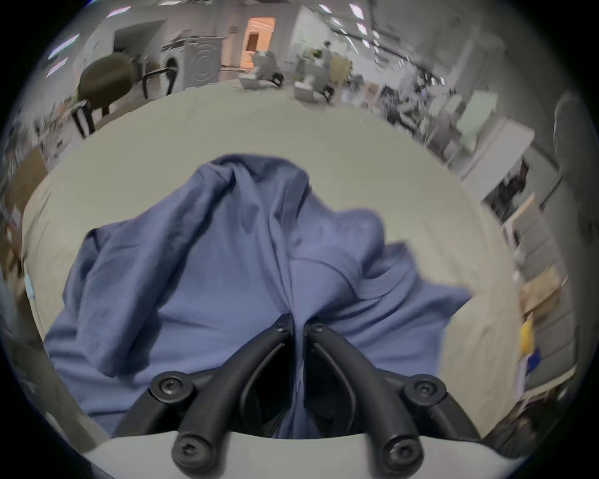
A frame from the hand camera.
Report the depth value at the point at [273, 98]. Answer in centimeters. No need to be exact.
47 centimeters.
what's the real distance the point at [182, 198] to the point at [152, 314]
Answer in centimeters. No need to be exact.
12 centimeters.
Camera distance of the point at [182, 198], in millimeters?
147 millimeters.
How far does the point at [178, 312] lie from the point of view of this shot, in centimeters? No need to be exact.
12 centimeters.
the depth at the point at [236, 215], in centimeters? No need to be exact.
17 centimeters.
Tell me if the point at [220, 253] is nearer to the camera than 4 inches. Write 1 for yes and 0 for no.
0
